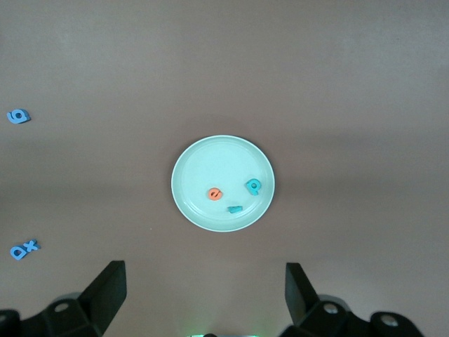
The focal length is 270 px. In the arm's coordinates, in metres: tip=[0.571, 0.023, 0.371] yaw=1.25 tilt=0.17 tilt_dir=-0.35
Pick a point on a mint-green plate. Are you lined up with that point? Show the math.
Mint-green plate: pixel (220, 161)
Where the gripper would land: (219, 147)
Gap right in the image ≈ 0.001 m
Gap up in the image ≈ -0.029 m
Image right, in the arm's axes = (cos(yaw), sin(yaw)) = (cos(1.25), sin(1.25)) = (0.315, 0.949)
Image up, in the arm's axes = (-sin(yaw), cos(yaw)) = (-0.949, 0.315)
Move = gap right × image right + gap up × image up = 0.001 × (0.315, 0.949) + (-0.029) × (-0.949, 0.315) = (0.028, -0.008) m
Target = tip + move = (0.571, 0.023) + (0.028, -0.008) = (0.599, 0.015) m
Distance to move = √(0.028² + (-0.008)²) = 0.029 m
Lined up (within 0.02 m)? 0.029 ≥ 0.02, so no
